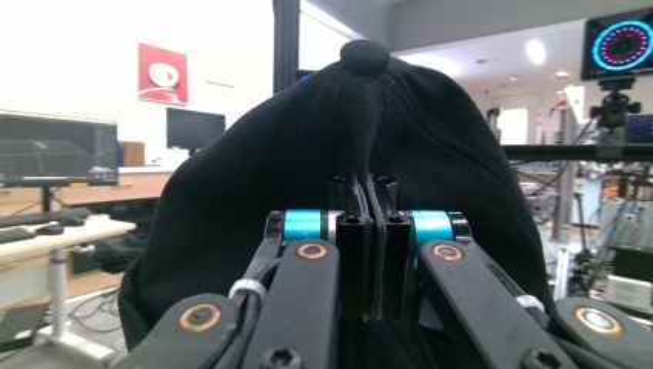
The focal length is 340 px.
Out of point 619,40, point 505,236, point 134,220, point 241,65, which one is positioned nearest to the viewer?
point 505,236

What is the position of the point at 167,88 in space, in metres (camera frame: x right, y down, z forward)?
(-1.477, -0.890, 3.076)

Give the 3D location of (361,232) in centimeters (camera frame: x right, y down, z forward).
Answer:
(0.9, 1.2, 8.5)

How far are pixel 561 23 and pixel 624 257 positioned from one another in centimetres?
356.0

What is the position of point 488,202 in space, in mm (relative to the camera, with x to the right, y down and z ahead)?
(57, 6, 117)

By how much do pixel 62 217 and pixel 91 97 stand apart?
1519 millimetres

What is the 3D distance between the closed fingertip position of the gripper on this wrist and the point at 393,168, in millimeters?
28

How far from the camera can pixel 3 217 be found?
1.432 meters

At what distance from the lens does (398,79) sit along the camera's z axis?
13.9 centimetres

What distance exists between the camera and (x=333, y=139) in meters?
0.128

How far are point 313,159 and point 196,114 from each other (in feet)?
11.416

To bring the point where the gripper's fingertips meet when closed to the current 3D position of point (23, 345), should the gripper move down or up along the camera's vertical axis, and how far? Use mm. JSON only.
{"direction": "down", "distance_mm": 784}

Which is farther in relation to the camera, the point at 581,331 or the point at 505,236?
the point at 505,236

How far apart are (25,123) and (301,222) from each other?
190.9 centimetres

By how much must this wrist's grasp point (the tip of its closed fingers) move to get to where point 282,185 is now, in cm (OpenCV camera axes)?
(-2.8, -0.7, 2.3)

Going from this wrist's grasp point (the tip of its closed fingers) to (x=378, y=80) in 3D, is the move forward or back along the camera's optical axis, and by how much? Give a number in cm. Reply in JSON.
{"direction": "forward", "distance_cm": 2.2}

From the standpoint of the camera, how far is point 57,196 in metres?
2.123

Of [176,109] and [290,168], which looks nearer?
[290,168]

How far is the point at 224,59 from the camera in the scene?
3.537 metres

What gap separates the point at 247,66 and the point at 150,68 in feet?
3.638

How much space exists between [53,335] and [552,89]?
5.837 m

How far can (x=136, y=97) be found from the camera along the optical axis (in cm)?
285.2

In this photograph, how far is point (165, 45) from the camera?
3.040m

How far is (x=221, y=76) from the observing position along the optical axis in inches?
138.79

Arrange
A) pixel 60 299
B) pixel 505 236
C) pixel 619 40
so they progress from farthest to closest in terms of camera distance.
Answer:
pixel 60 299, pixel 619 40, pixel 505 236

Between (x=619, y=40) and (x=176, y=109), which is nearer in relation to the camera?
(x=619, y=40)

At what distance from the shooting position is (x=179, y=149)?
314.8cm
